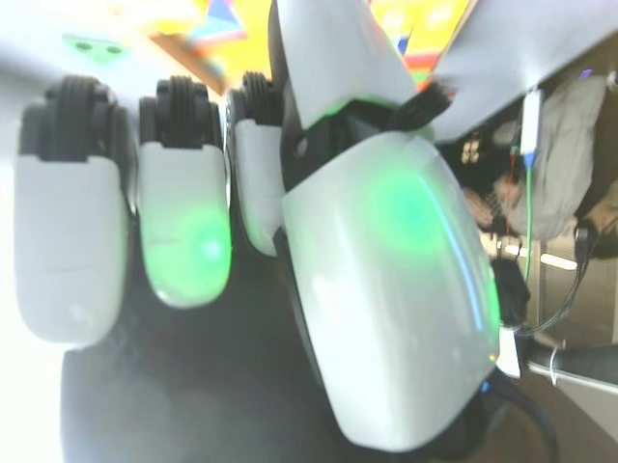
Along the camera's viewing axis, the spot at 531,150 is 20.6 inches out.
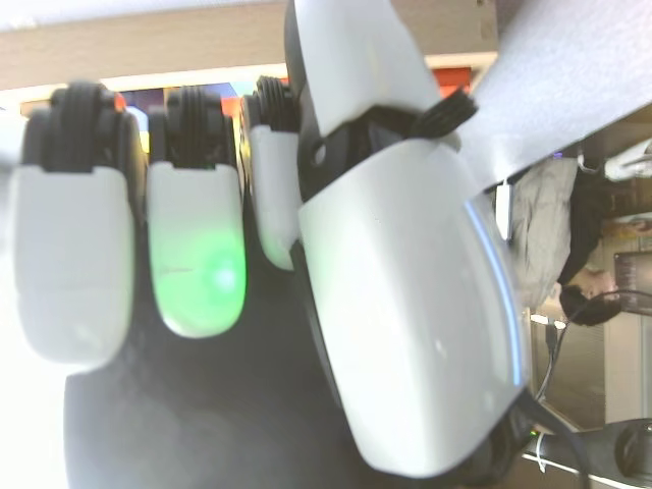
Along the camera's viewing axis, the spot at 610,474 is 17.3 inches out.
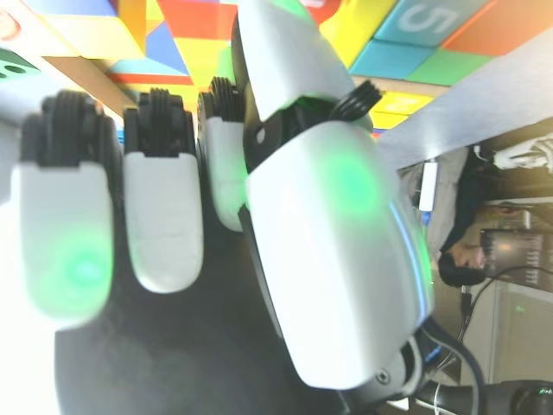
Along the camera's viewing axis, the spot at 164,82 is 9.3 inches out.
